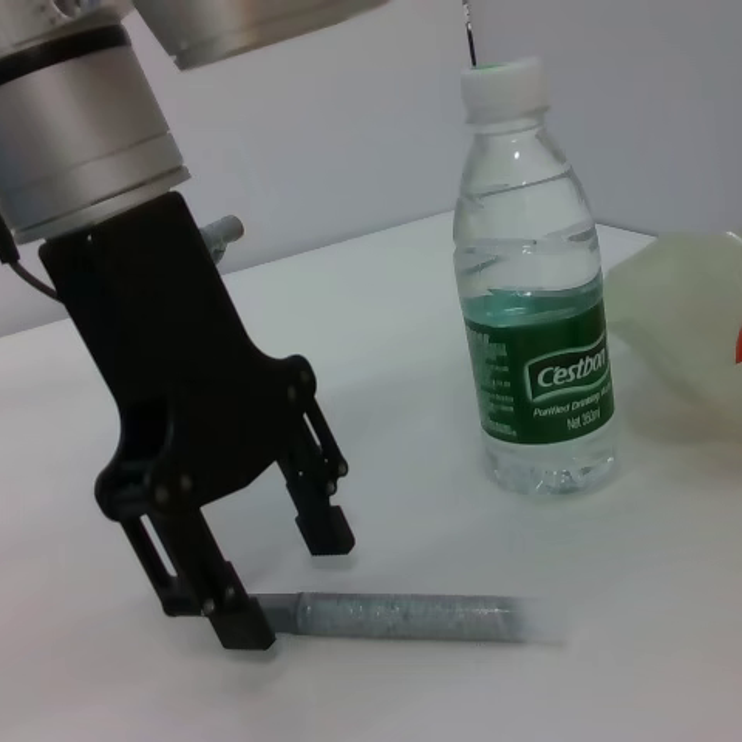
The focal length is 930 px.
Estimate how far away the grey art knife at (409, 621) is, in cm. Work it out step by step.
Real size: about 1.6 cm
Edges: (409, 638), (410, 595)
Apparent size = sqrt((410 - 409)^2 + (638 - 595)^2) = 43 px
Distance = focal length * real size / apparent size = 930 * 1.6 / 43 = 34.6 cm
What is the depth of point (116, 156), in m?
0.275
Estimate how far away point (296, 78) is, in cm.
84.1
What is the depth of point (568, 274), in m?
0.371
